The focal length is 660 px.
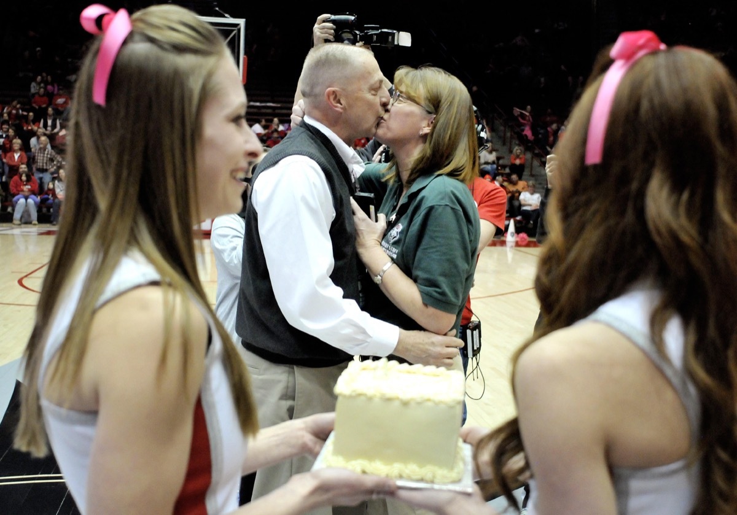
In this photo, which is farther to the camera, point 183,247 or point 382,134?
point 382,134

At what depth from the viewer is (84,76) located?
3.34ft

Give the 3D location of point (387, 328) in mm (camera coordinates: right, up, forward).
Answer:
(61, -223, 2086)

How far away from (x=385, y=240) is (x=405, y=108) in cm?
49

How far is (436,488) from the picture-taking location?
1.27 metres

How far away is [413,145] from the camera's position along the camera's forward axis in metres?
2.45

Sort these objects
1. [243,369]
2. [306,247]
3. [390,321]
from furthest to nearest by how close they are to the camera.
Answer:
1. [390,321]
2. [306,247]
3. [243,369]

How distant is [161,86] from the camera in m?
0.99

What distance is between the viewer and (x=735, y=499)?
0.96 m

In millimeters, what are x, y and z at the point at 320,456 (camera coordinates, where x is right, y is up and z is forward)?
(-102, -425, 1414)

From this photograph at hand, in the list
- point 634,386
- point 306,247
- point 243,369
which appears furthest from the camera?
point 306,247

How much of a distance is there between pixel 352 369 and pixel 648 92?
0.85 m

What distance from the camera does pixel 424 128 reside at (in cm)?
242

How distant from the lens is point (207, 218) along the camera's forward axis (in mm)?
1122

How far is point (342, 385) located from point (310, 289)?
55 centimetres

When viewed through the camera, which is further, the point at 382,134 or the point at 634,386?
the point at 382,134

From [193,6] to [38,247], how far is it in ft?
27.4

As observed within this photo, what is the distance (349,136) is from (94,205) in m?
1.33

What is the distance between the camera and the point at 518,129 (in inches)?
673

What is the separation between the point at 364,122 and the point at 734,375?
5.07ft

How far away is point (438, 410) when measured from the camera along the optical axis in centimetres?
138

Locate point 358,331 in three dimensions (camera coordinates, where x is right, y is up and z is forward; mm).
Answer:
(-29, -226, 2010)
